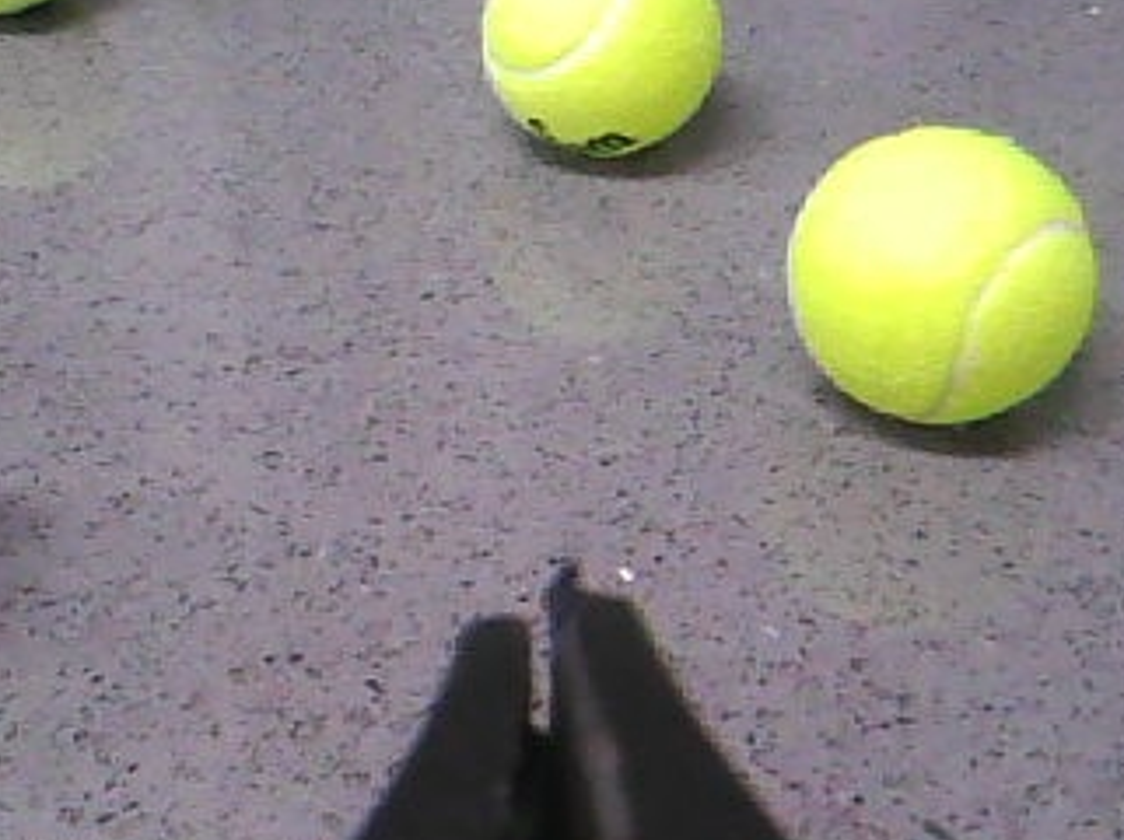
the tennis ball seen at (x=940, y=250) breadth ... 64 millimeters
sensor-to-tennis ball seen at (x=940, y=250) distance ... 360 millimeters
